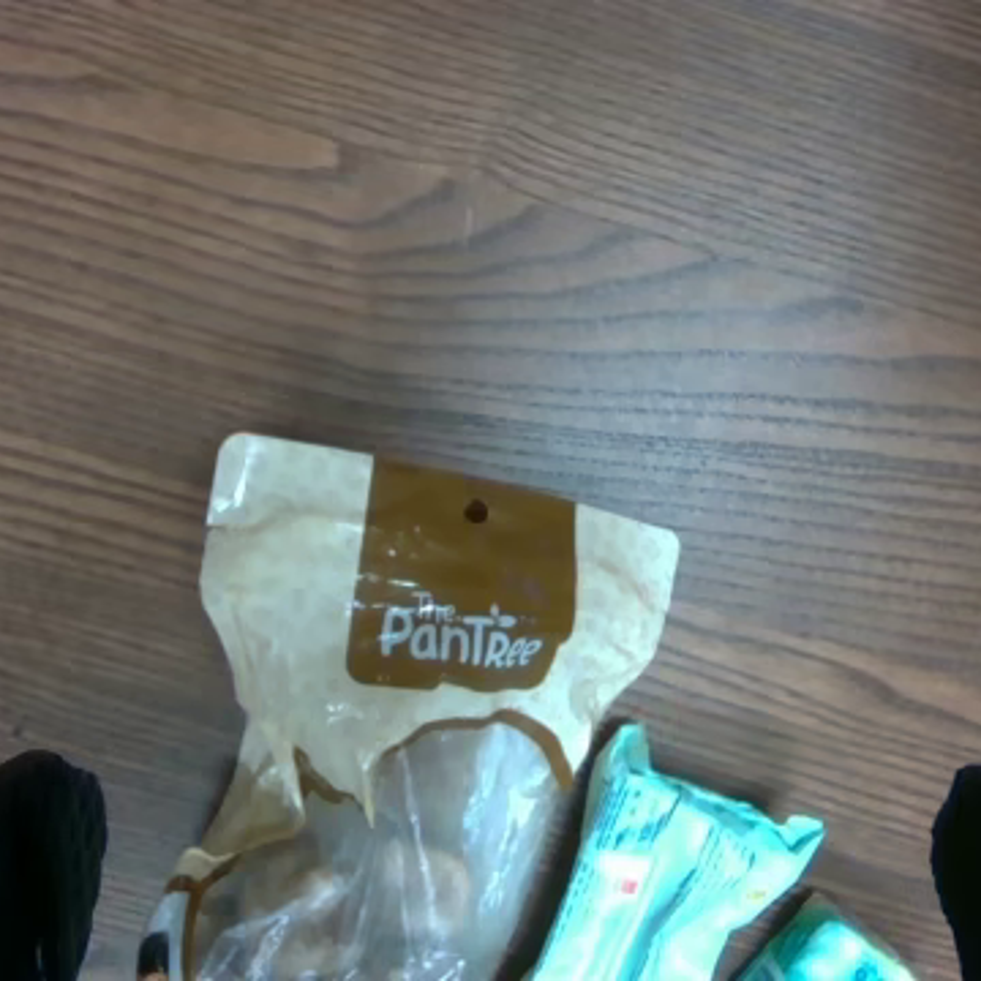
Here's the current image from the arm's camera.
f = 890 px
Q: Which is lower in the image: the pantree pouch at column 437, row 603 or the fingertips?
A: The fingertips are lower in the image.
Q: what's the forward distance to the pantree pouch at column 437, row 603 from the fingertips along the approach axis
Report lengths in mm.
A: Something like 143 mm.
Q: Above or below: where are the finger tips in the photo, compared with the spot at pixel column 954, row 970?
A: The finger tips appear above the spot at pixel column 954, row 970 in the photo.
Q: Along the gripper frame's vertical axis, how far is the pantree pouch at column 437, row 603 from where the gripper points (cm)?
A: Move 6.8 cm down.
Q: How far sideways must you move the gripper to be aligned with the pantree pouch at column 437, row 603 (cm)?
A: Something like 2.0 cm to the left.
